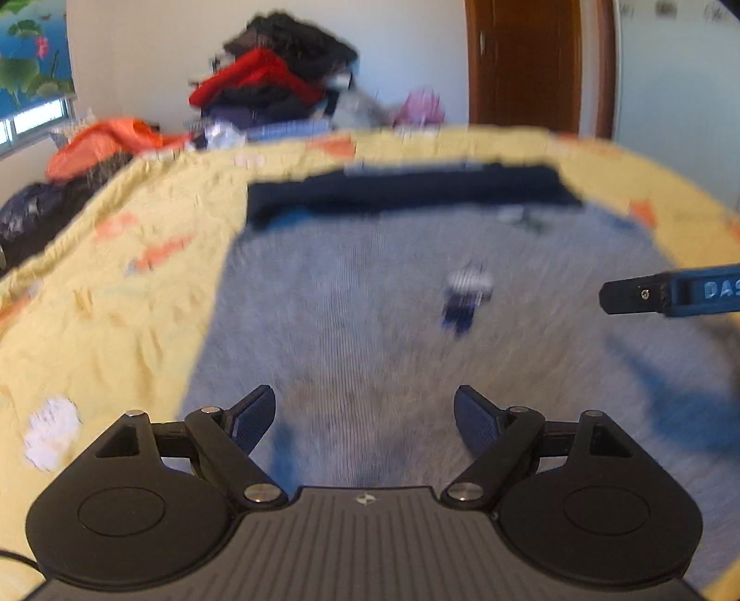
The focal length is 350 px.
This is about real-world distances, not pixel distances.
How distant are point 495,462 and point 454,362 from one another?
11.7 cm

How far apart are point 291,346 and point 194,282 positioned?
131 mm

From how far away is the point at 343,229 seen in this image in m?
0.32

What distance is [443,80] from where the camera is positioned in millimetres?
1937

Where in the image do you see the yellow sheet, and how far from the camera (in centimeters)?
[115, 301], 26.3 centimeters

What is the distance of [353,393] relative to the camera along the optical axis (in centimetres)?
17.4

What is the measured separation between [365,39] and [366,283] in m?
2.32

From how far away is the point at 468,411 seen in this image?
0.12 m

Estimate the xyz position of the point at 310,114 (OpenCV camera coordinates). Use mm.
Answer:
(-282, -1020, 1615)

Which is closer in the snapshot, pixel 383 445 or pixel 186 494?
pixel 186 494

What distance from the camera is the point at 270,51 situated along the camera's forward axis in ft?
4.42

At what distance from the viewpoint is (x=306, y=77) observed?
153.1 cm

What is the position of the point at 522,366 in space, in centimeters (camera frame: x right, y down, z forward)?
(8.8, 3.3, 17.6)

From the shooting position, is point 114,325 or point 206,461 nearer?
point 206,461

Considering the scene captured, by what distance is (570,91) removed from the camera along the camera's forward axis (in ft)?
6.04

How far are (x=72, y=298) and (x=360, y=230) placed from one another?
0.32 metres

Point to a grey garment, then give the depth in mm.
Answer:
[393, 333], 206 mm

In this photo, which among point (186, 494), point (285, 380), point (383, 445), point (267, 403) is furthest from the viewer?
point (285, 380)

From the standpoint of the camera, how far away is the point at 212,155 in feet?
2.06
